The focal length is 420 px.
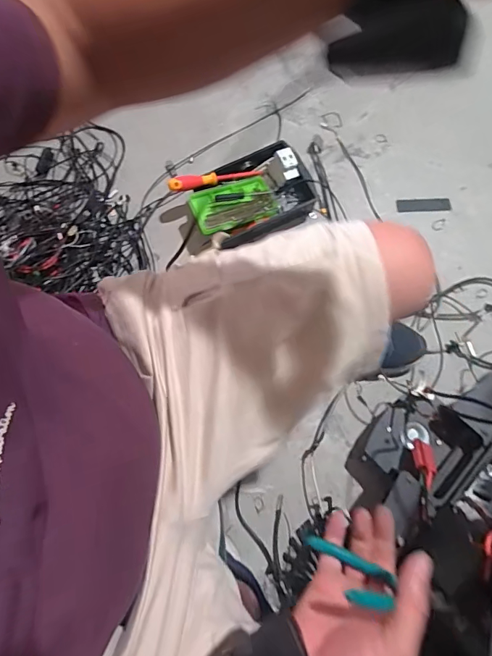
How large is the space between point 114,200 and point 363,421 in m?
0.727

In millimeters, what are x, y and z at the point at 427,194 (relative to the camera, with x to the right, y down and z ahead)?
(428, -318, 947)

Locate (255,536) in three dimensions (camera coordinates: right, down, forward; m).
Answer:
(0.018, 0.355, 0.848)

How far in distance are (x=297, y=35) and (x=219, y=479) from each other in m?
0.383

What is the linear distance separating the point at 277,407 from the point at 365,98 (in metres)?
0.917

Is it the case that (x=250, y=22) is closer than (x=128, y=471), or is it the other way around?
(x=250, y=22)

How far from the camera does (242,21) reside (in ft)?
0.734

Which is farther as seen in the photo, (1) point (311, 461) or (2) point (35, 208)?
(2) point (35, 208)

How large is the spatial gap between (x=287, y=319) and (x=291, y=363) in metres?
0.051

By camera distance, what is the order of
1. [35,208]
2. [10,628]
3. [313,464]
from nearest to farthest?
[10,628] < [313,464] < [35,208]

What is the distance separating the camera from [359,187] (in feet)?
3.162

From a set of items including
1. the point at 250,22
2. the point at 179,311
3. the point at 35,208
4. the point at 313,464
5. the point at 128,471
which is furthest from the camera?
the point at 35,208

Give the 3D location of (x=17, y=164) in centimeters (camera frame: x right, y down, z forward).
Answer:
(-58.3, -42.0, 101.4)

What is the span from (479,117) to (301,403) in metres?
0.961

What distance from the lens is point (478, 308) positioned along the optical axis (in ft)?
2.940

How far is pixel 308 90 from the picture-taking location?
39.72 inches

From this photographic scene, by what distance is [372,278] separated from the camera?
15.72 inches

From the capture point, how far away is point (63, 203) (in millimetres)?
971

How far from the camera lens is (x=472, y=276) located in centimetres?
91.0

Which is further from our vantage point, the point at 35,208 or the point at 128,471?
the point at 35,208

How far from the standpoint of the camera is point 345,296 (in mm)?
407

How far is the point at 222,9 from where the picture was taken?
0.216 metres

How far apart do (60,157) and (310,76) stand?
0.696 meters
